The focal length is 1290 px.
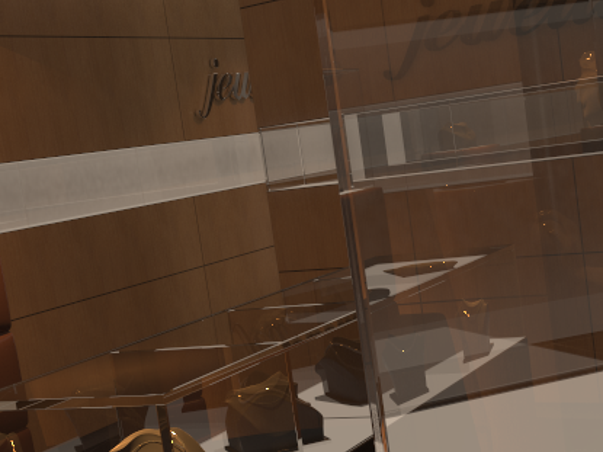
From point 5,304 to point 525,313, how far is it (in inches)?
241

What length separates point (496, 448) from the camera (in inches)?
20.5

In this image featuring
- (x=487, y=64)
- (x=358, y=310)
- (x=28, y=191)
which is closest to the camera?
(x=487, y=64)

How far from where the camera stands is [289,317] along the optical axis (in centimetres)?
382

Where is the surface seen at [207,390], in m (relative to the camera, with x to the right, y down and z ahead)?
(-0.22, 0.39, 3.01)

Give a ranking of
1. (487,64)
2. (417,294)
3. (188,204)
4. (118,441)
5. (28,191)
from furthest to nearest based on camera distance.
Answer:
(188,204)
(28,191)
(118,441)
(417,294)
(487,64)

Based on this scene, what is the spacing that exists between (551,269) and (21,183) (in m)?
7.59

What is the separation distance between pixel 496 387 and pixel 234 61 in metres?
9.80

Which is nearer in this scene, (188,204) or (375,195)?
(375,195)

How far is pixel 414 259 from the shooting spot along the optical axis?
57 centimetres

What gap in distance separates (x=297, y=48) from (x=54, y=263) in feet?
6.54

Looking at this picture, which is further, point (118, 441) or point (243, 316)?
point (243, 316)

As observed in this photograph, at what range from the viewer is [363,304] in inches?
25.3

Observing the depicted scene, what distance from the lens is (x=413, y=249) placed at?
57 centimetres

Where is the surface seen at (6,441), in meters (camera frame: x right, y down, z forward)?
(-0.71, 0.52, 3.08)

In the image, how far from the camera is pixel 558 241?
45 cm

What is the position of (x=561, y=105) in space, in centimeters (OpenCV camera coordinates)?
(9, -4, 43)

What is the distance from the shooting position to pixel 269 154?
816 cm

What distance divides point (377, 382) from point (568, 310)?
0.68 feet

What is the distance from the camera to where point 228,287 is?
979cm

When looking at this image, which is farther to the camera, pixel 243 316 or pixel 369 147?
pixel 243 316

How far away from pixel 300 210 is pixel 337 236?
0.32 metres

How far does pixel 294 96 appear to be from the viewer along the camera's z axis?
797 centimetres
